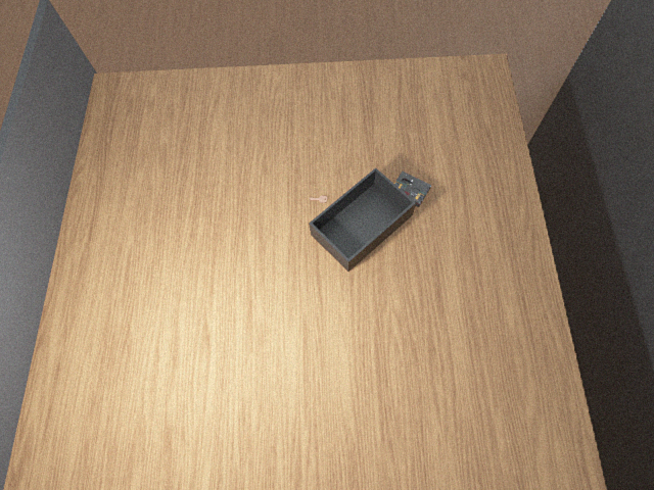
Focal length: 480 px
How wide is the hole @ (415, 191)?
approximately 2.0 cm
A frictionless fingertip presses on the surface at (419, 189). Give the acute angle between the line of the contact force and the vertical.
approximately 6°
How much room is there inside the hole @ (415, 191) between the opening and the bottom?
approximately 0.3 cm
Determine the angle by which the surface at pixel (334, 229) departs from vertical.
approximately 90°
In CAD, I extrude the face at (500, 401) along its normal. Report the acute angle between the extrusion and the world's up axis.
approximately 0°
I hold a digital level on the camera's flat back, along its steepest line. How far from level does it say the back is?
approximately 24°
